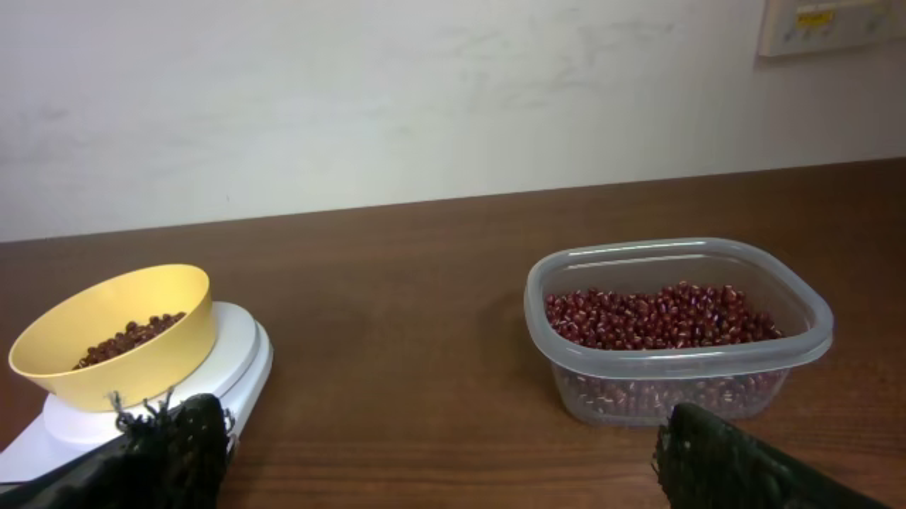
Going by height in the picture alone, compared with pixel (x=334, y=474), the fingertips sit higher.
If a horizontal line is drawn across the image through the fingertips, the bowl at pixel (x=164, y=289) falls above it.
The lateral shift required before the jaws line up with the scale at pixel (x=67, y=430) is 10 inches left.
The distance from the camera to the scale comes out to 11 inches.
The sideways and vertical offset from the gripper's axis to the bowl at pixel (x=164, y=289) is 9 inches left and 4 inches down.
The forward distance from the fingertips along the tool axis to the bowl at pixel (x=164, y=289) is 10 inches.
